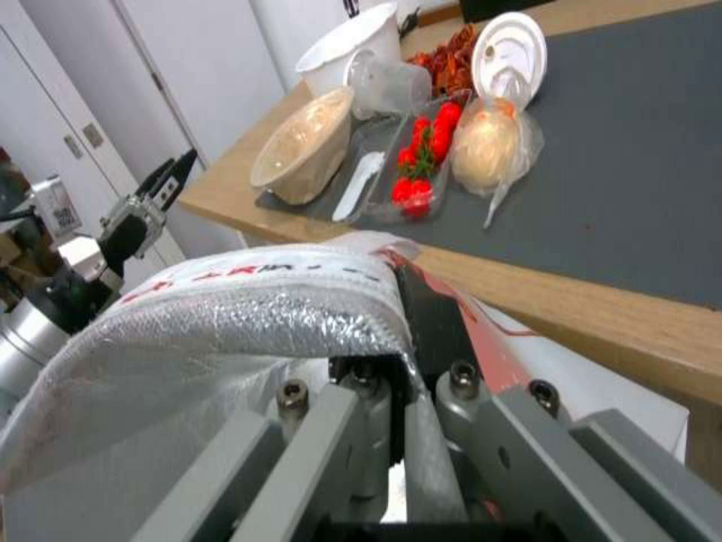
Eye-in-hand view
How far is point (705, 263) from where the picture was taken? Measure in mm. about 239 millimetres
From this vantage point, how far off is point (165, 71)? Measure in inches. about 44.6 inches
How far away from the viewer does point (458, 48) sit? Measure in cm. about 64.7 centimetres
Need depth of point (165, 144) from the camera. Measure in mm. about 1187 millimetres
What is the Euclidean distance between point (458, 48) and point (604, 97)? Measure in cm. about 30.6 centimetres
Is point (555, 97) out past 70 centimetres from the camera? no
